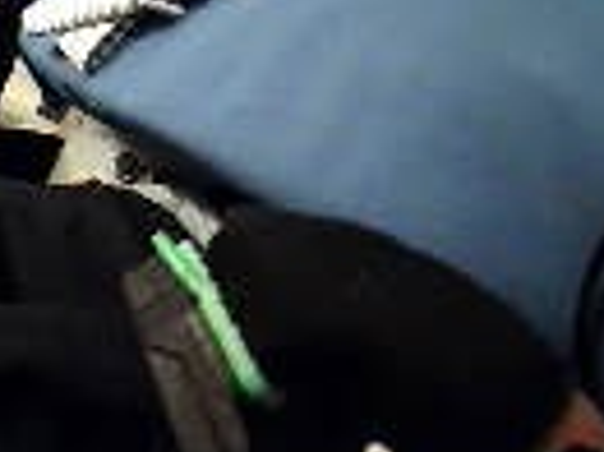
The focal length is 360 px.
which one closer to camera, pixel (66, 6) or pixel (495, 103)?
Pixel (495, 103) is in front.

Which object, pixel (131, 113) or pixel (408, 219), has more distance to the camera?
Pixel (131, 113) sits farther back.

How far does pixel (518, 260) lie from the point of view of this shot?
Roughly 3.6 in.

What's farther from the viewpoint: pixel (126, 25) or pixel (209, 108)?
Probably pixel (126, 25).

